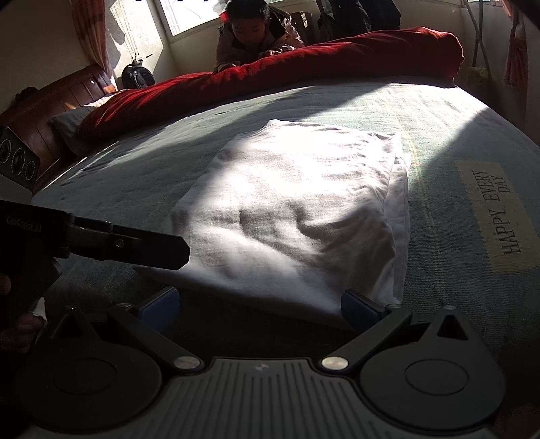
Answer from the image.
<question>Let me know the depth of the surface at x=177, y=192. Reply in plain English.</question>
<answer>The depth of the surface at x=177, y=192 is 321 mm.</answer>
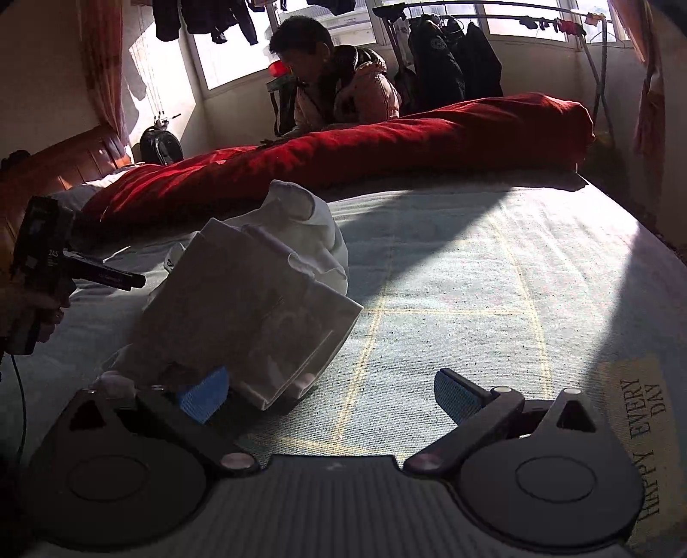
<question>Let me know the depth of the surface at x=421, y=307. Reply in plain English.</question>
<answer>The depth of the surface at x=421, y=307 is 302 mm.</answer>
